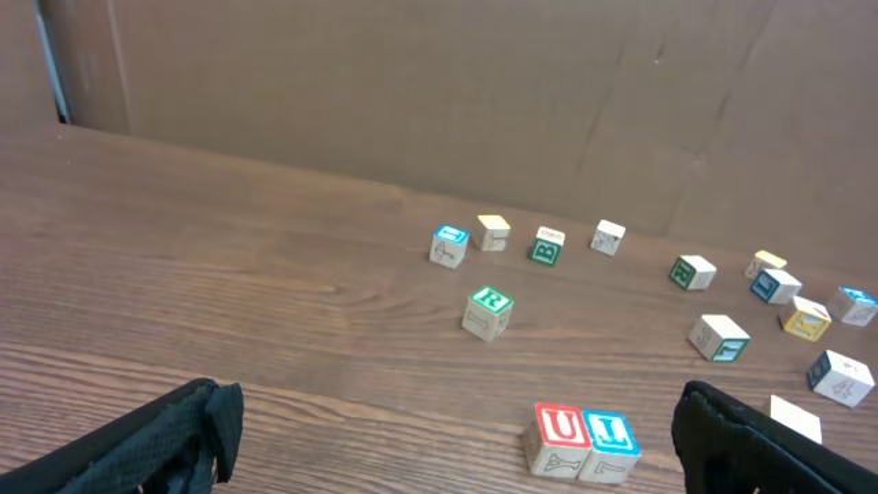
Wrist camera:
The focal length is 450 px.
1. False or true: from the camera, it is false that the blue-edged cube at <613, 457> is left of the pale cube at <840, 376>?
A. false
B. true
A
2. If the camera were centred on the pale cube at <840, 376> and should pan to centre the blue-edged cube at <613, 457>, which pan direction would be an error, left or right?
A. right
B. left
A
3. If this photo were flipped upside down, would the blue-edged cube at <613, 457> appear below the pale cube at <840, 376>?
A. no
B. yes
A
